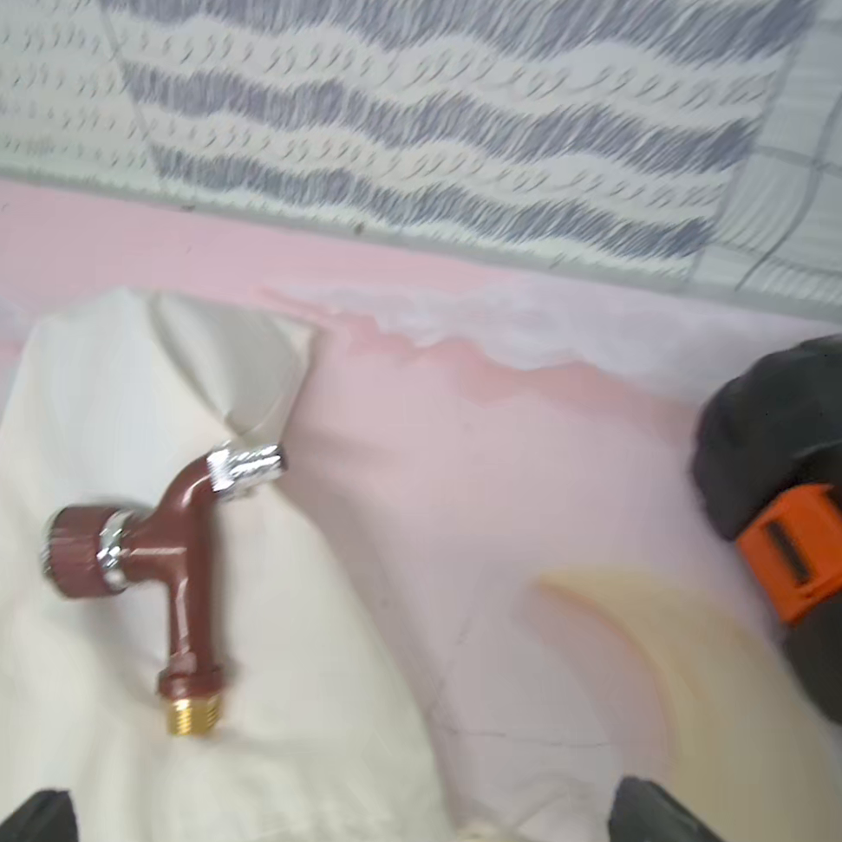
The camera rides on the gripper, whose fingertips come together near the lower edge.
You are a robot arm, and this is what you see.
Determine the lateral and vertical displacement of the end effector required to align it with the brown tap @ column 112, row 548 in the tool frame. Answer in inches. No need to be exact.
4 left and 2 down
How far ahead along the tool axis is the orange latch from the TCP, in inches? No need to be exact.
5
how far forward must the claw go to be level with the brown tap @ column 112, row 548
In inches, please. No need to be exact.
6
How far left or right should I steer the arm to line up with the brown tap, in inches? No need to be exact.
4 left
